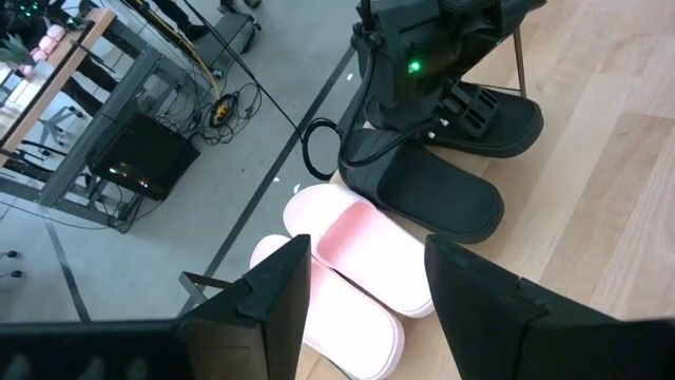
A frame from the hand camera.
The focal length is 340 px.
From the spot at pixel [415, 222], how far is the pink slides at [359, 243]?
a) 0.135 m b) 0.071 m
b
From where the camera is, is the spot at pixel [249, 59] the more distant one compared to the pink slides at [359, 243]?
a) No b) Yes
b
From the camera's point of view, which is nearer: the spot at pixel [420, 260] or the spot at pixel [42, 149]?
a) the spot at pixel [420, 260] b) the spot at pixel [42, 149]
a
